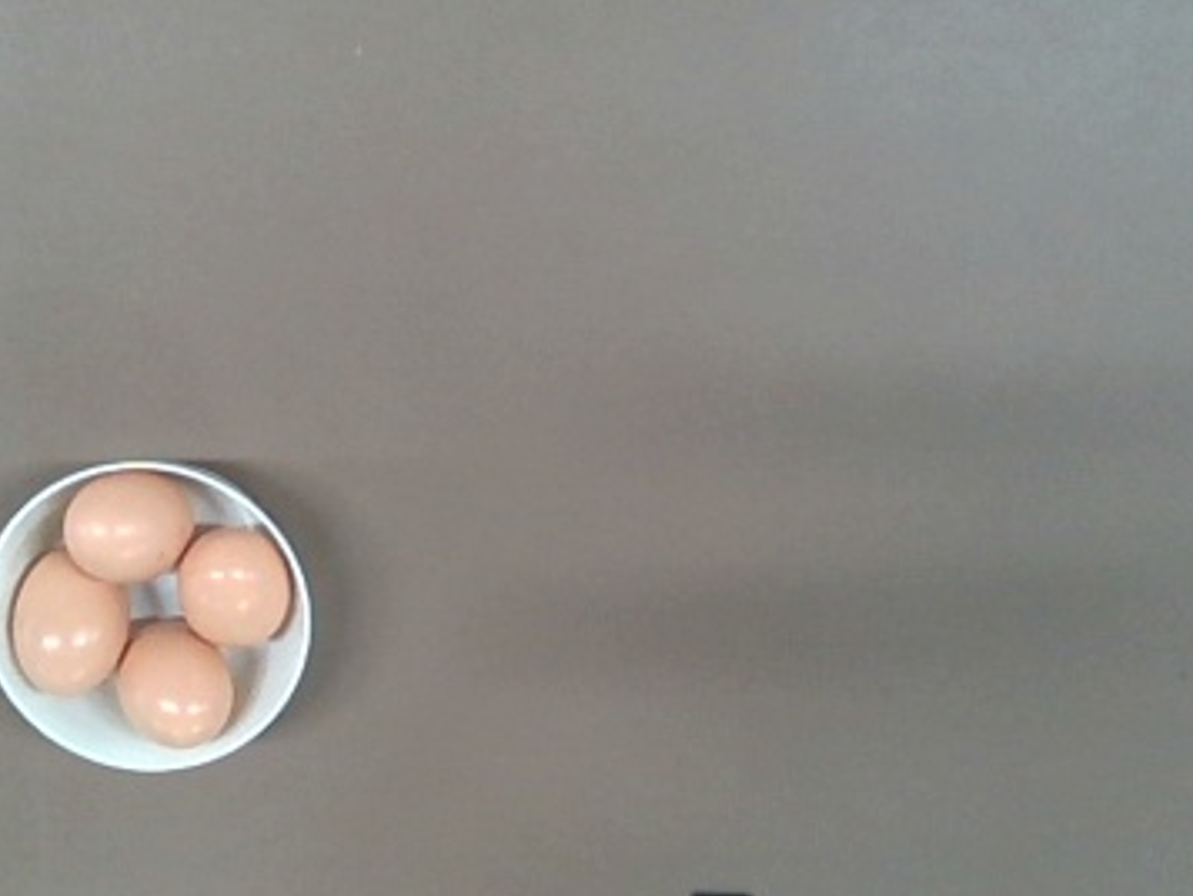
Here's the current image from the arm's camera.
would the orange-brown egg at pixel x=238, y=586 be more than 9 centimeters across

No.

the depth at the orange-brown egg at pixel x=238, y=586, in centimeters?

46.6 centimeters.

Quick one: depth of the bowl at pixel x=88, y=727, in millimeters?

486 millimeters.

